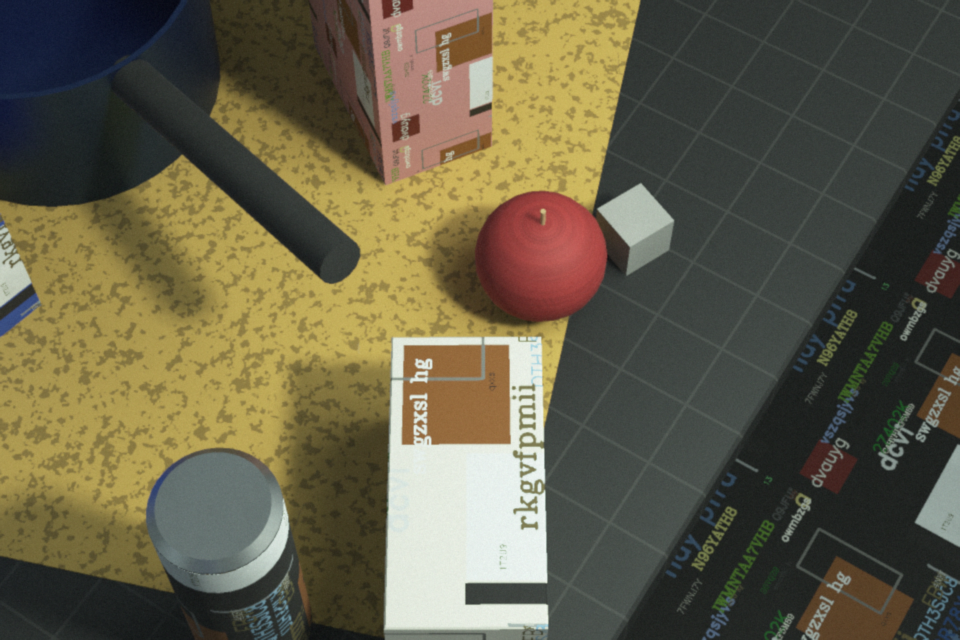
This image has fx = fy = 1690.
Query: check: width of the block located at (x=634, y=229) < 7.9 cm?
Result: Yes.
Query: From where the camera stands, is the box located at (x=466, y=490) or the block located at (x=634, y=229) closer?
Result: The box.
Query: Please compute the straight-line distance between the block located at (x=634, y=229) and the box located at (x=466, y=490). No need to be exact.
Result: About 19 cm.
